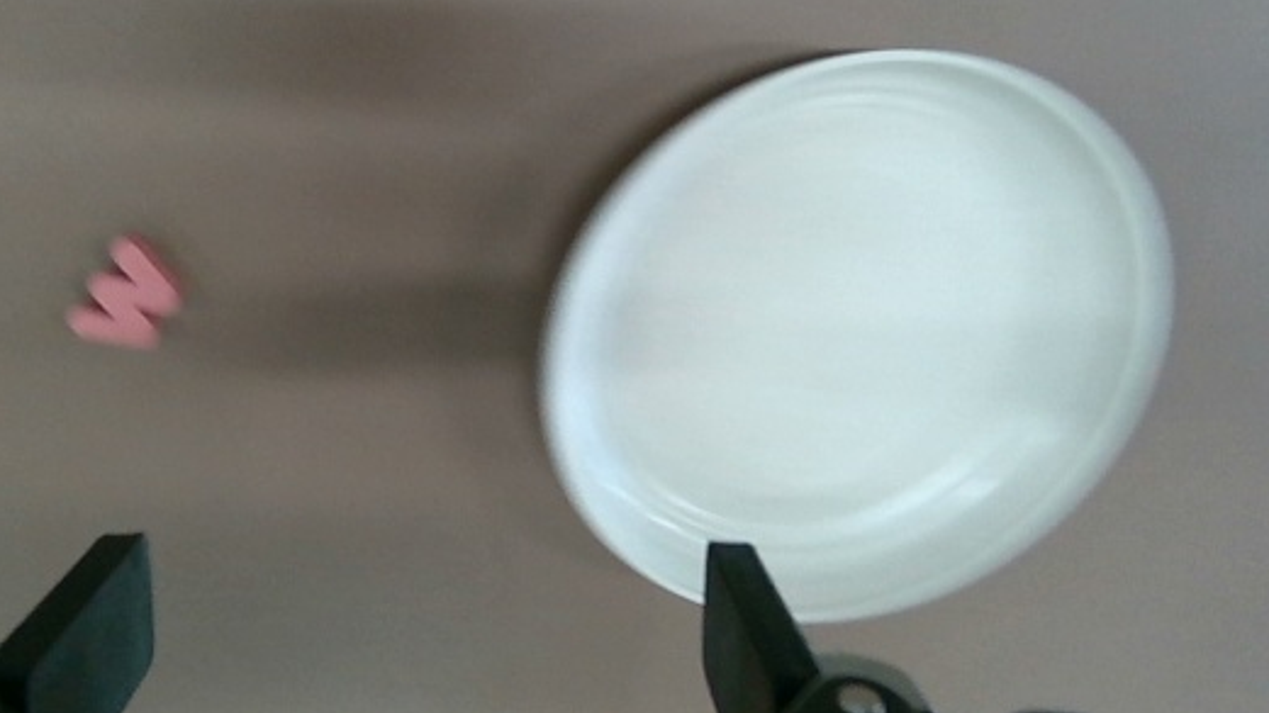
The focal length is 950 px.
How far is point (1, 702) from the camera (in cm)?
11.0
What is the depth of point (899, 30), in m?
0.289
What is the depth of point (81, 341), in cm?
30.0
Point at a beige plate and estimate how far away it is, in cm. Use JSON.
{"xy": [858, 322], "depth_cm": 31.4}
